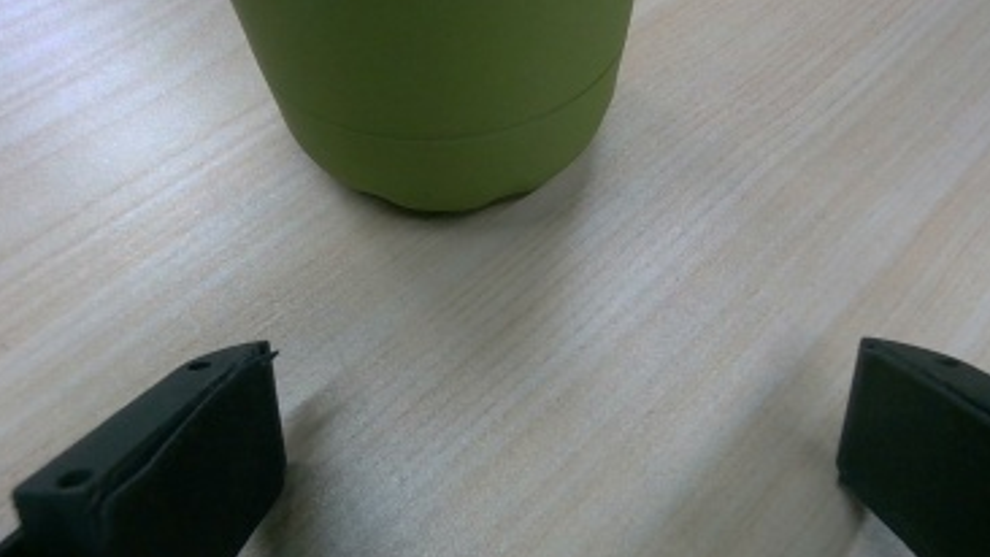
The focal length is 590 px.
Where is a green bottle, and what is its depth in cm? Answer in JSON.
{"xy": [444, 90], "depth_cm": 8.9}
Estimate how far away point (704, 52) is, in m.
0.144
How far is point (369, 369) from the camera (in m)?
0.105
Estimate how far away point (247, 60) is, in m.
0.142
